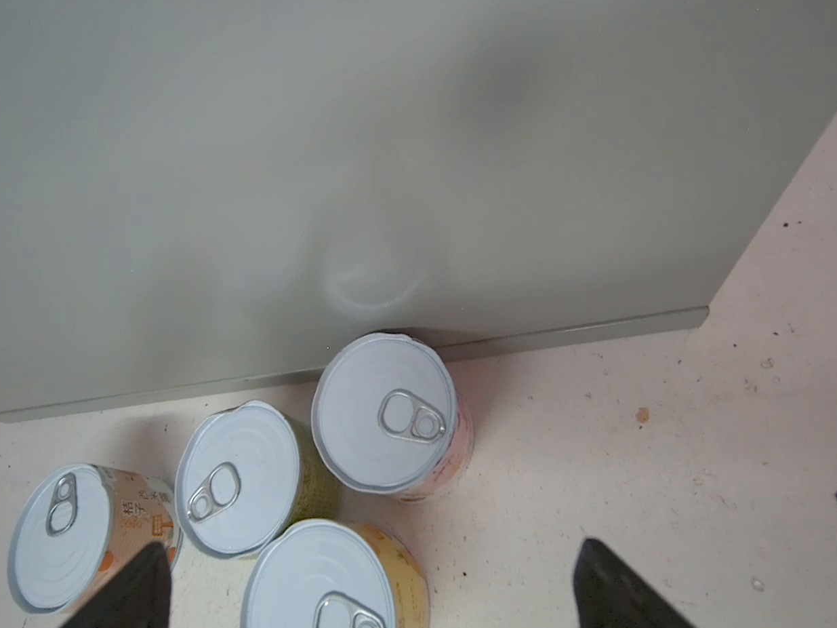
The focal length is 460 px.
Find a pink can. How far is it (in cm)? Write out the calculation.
Pixel: (388, 413)
Edges: (321, 454), (454, 387)
Apparent span = sqrt((454 - 321)^2 + (454 - 387)^2) = 149 px
Real span ≈ 7.3 cm
Distance from the camera = focal length * real span / apparent span = 460 * 7.3 / 149 = 22.5 cm
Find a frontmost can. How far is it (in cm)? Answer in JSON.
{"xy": [95, 512], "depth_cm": 26.4}
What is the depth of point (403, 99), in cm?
12.0
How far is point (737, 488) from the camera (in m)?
0.214
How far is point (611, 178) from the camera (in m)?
0.148
